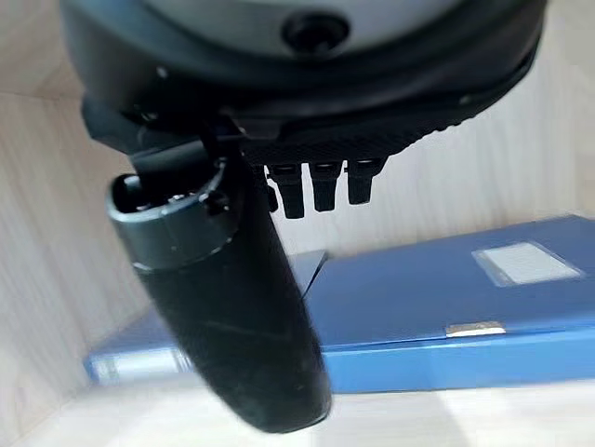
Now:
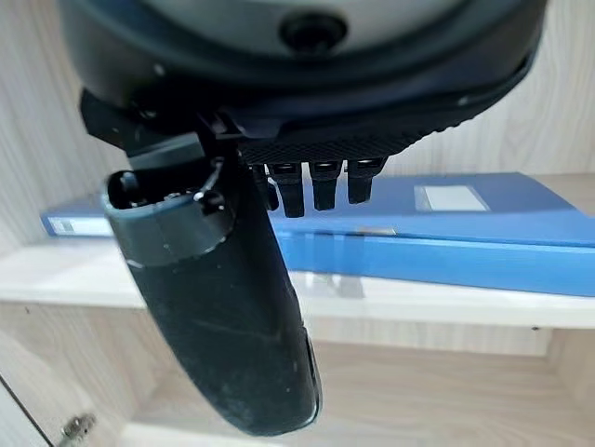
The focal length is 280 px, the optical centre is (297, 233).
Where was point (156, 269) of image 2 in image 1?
on the gripper
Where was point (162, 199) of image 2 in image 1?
on the gripper
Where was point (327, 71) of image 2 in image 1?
on the gripper
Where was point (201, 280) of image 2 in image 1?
on the gripper
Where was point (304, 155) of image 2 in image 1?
on the gripper
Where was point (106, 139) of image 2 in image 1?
on the gripper
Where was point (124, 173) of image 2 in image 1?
on the gripper
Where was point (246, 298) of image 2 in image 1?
on the gripper
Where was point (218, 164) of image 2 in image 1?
on the gripper
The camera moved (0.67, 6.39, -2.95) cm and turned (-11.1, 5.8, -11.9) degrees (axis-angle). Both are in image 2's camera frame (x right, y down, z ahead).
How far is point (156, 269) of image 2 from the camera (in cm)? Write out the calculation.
Same point in image 1: it moves with the camera, so can't triangulate
Estimated depth ≈ 5.8 cm
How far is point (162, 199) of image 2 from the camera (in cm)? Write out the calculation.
Same point in image 1: it moves with the camera, so can't triangulate
Estimated depth ≈ 6.2 cm
